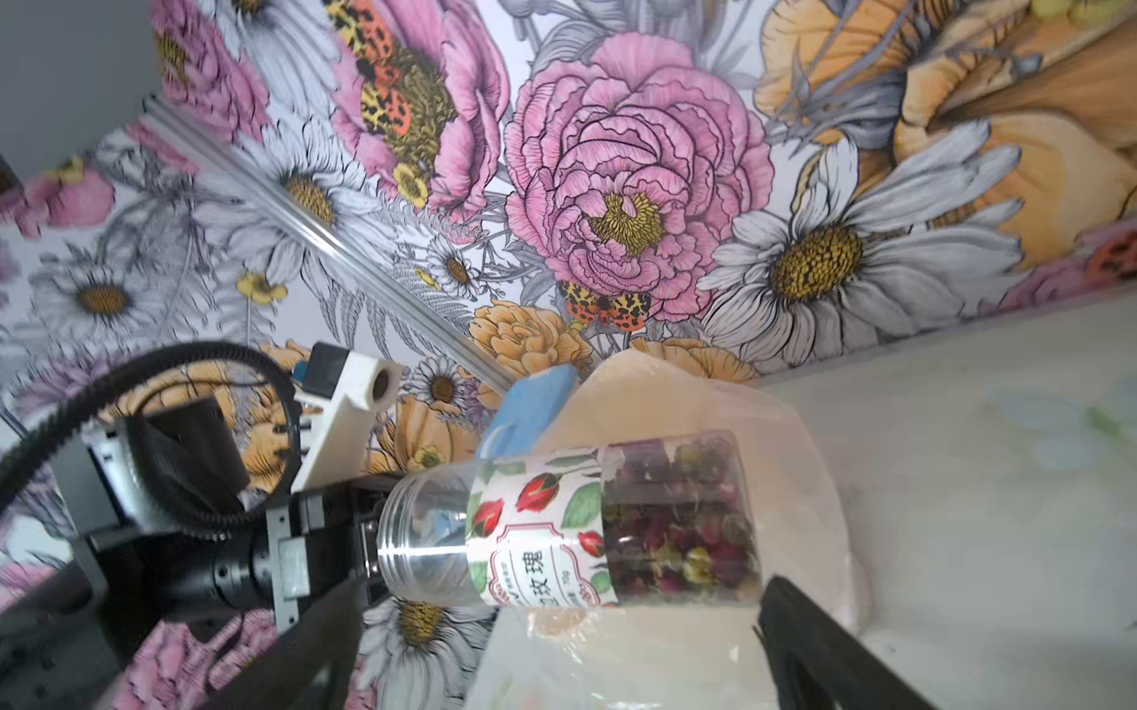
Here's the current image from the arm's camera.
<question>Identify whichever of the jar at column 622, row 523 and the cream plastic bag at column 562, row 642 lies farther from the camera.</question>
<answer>the cream plastic bag</answer>
